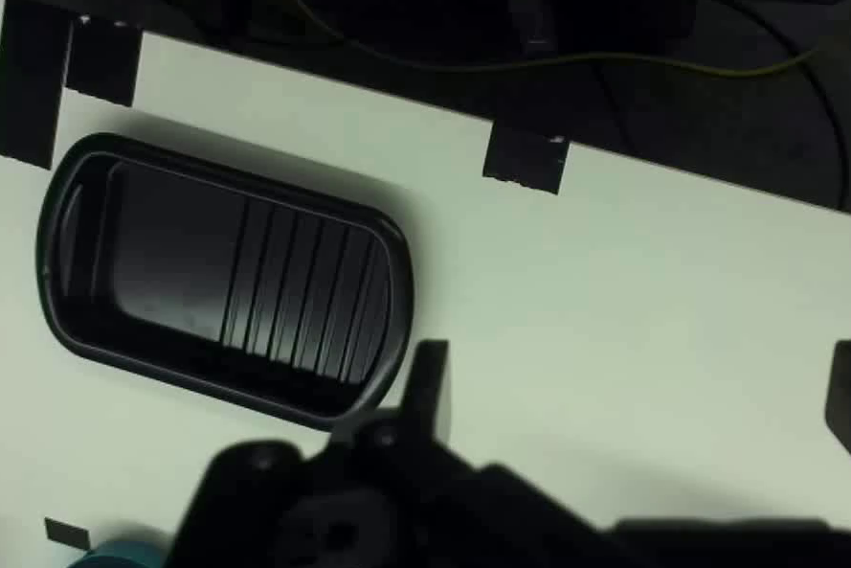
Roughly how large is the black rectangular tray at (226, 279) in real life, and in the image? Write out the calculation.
Physical size ~ 25.6 cm
Edges: (39, 231), (407, 336)
Size in the image = sqrt((407 - 39)**2 + (336 - 231)**2) = 383 px
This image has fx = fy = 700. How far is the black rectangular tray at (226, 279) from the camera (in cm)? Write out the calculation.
Distance = focal length * physical size / size in the image = 700 * 25.6 / 383 = 46.8 cm
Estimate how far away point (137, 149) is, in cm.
45.4
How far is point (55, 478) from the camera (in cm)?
52.9
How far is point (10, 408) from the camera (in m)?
0.52
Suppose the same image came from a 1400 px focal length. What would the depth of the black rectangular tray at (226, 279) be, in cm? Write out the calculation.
Distance = focal length * physical size / size in the image = 1400 * 25.6 / 383 = 93.6 cm
